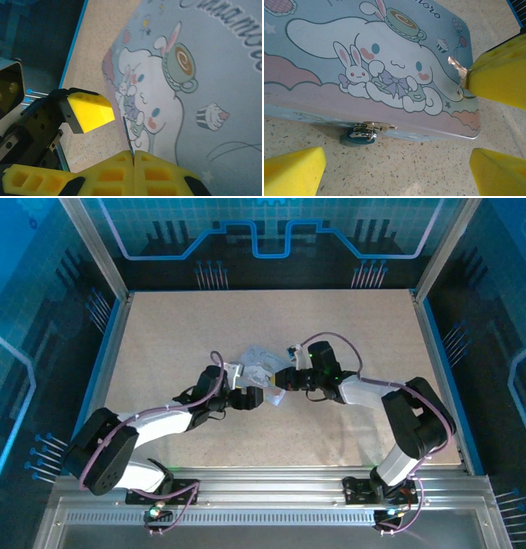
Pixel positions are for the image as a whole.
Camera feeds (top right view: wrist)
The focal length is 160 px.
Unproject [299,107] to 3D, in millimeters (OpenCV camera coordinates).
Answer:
(-47, 5, 78)

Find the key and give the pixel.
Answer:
[460, 71]

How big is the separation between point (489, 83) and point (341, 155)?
13.2 centimetres

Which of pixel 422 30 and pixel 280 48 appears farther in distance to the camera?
pixel 422 30

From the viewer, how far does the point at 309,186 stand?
0.259ft

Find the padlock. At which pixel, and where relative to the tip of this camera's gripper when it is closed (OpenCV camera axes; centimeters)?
(358,137), offset (-2.9, -0.4, 2.8)

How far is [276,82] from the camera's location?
0.232 feet

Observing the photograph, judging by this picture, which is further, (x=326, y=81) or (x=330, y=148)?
(x=330, y=148)

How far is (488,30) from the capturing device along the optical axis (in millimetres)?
382

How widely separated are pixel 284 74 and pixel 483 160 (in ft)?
0.346

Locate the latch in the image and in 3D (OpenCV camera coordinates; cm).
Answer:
(371,126), at (-1.5, 1.9, 10.3)

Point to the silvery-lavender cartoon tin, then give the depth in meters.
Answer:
(345,53), 0.092 meters

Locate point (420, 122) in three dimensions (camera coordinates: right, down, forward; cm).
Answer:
(1.7, 1.6, 10.4)

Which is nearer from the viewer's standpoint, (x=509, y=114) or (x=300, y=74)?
(x=300, y=74)

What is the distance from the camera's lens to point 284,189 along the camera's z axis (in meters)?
0.062

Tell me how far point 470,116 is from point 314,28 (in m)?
0.128

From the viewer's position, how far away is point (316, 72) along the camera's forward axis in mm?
81

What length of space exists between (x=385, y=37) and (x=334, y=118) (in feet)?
0.211

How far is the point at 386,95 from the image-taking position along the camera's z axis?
9.7 centimetres

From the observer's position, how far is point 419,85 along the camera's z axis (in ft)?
0.371

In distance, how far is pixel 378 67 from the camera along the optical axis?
100mm
